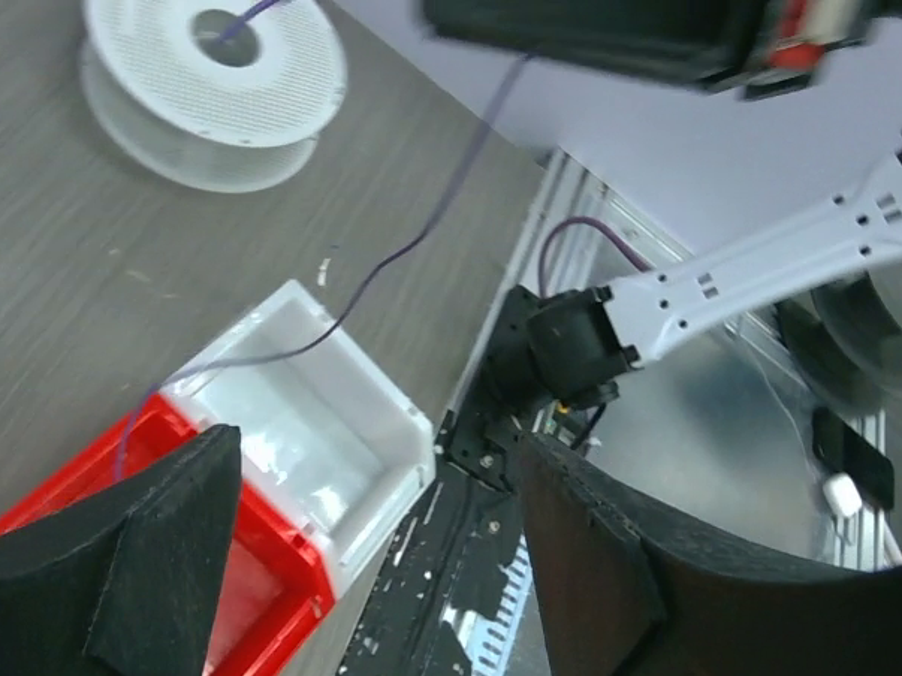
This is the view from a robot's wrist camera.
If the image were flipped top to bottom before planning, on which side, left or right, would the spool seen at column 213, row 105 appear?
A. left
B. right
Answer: A. left
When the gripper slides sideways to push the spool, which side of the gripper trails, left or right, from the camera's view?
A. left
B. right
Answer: B. right
